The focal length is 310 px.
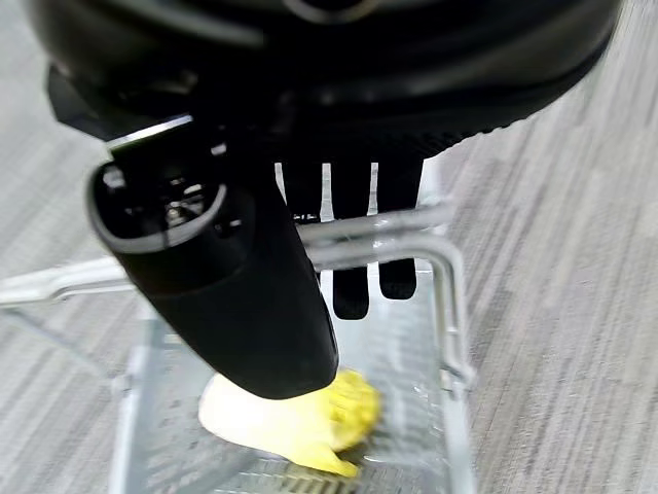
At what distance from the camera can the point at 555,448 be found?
0.494 m

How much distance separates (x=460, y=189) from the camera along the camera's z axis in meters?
0.687

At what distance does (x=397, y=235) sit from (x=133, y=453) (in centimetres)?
26.6

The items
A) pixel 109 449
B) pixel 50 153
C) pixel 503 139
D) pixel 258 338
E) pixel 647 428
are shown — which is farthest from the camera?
pixel 50 153

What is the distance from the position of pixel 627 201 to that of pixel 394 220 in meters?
0.792

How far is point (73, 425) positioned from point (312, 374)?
78.9 centimetres

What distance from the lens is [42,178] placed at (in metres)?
0.903

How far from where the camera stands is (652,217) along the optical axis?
1.976 ft

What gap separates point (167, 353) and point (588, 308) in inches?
26.66

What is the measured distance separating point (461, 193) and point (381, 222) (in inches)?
26.04

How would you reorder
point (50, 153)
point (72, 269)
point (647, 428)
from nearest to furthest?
point (72, 269) → point (647, 428) → point (50, 153)

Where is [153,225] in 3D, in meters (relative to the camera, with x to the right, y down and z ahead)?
(-0.032, -0.006, 0.057)

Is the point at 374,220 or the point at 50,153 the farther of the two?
the point at 50,153

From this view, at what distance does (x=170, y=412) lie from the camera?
10.38 inches

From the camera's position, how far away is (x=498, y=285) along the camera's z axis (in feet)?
1.969

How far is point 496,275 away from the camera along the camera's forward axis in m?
0.608

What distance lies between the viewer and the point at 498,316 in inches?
22.80

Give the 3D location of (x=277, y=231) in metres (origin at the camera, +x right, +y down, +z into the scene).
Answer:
(-0.011, -0.005, 0.066)

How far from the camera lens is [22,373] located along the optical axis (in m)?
0.677

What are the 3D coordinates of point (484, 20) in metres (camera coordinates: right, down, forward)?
(0.021, -0.031, 0.042)

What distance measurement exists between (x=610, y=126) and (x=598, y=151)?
79mm

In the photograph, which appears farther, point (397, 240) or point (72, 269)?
point (72, 269)

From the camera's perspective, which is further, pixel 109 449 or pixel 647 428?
pixel 109 449
